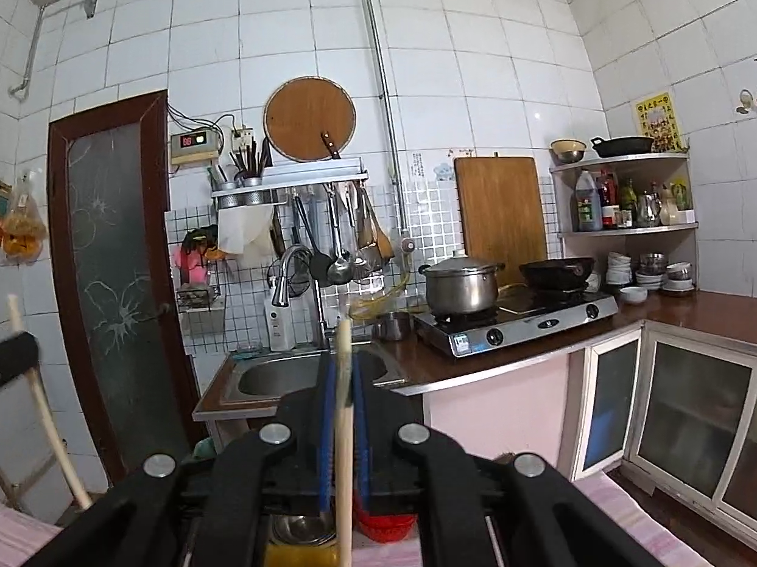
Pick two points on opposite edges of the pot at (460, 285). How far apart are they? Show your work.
True span ~ 23.8 cm
Opposite edges: (425, 293), (495, 273)
Apparent span = sqrt((495 - 425)**2 + (293 - 273)**2) = 73 px
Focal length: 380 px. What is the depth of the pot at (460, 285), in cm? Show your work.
Depth = focal length * true span / apparent span = 380 * 23.8 / 73 = 123.9 cm
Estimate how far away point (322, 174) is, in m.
1.419
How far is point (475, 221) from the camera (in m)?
1.524
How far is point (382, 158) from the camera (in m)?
1.492
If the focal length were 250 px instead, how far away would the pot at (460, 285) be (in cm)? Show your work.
Depth = focal length * true span / apparent span = 250 * 23.8 / 73 = 81.5 cm
